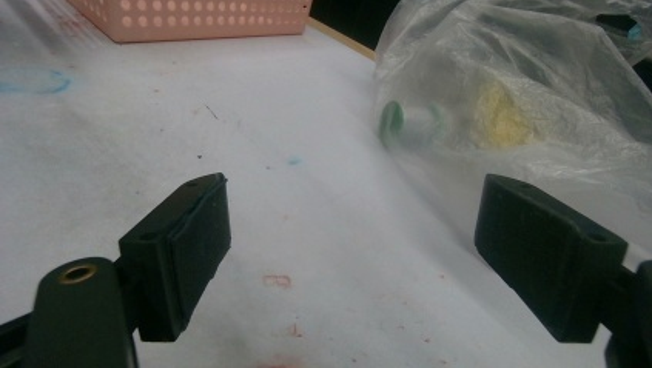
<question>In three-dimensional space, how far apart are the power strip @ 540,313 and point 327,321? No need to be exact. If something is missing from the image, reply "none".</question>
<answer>none</answer>
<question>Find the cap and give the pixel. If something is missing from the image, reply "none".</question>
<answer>393,127</answer>
